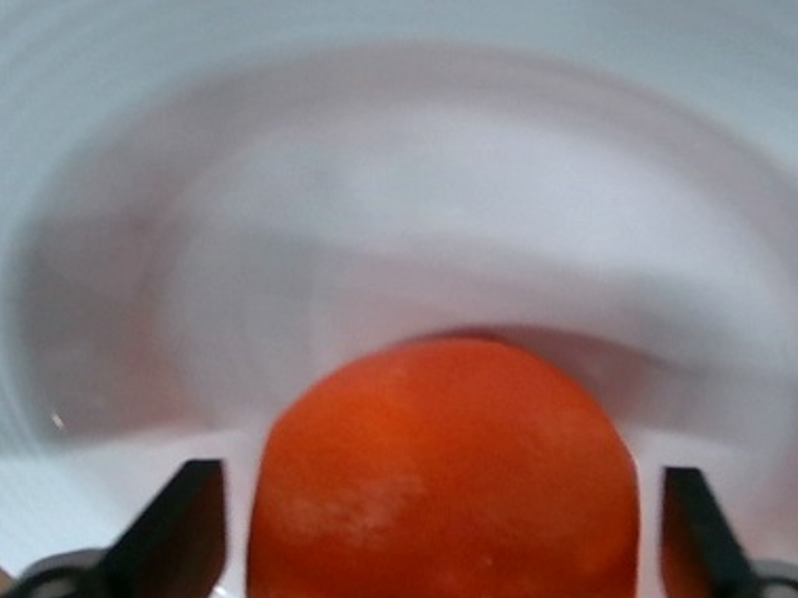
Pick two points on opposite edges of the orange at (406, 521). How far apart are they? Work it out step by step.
True size: about 6.4 cm
Edges: (251, 521), (639, 521)
Size in the image = 639 - 251 = 388 px
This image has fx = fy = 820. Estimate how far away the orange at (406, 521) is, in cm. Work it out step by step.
Depth = focal length * true size / size in the image = 820 * 6.4 / 388 = 13.5 cm
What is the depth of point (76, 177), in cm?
12.7
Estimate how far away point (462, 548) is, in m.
0.125
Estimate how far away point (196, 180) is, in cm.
13.5
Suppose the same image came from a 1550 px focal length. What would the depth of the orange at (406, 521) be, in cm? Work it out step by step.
Depth = focal length * true size / size in the image = 1550 * 6.4 / 388 = 25.6 cm
